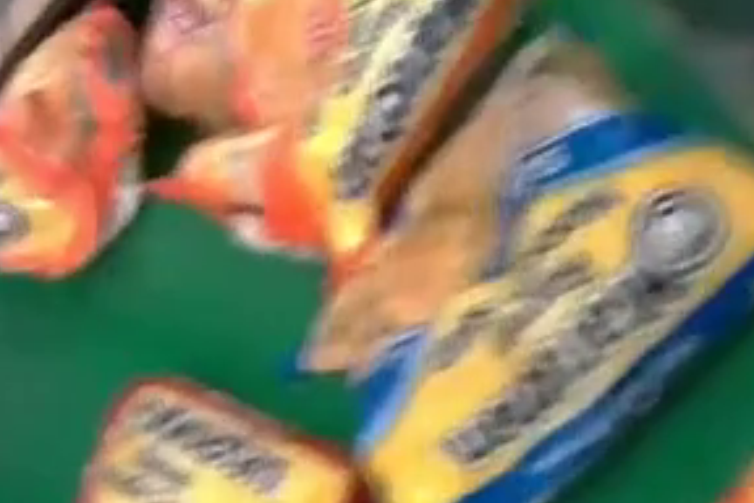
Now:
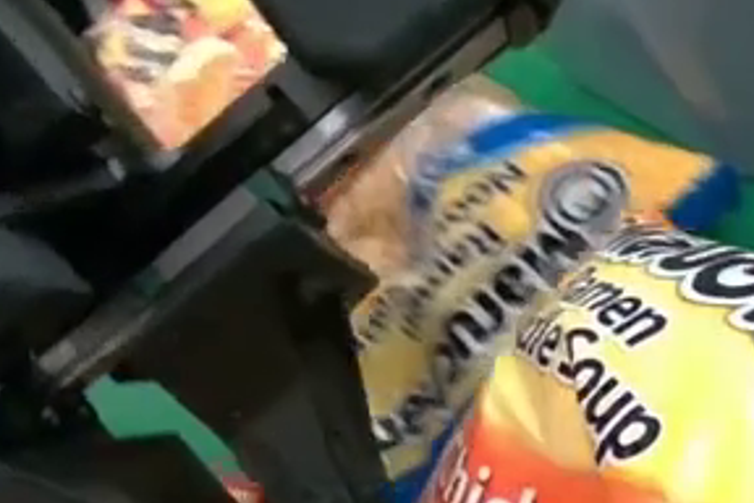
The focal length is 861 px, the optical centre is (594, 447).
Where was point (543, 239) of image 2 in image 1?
[634, 280]
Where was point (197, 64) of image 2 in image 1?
out of view
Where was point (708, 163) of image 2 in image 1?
out of view
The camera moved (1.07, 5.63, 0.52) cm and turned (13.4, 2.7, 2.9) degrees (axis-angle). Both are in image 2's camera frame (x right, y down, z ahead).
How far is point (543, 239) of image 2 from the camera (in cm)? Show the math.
Same point in image 1: (634, 280)
Lens distortion: small
Corrected for the turn = (634, 280) rotated by (-13.4, -2.7, -2.9) degrees = (590, 483)
Shift in y = 483 − 239 = 244 px
Pixels from centre = 483 − 447 = 36 px
Depth = (focal length × move down − pixels from centre × move ahead) / shift = (861 × 5.63 − 36 × 0.52) / 244 = (4847.43 − 18.72) / 244 = 4828.71 / 244 = 19.8 cm
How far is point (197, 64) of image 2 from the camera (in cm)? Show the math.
Same point in image 1: out of view, so can't triangulate
Depth by eye ≈ 30.9 cm
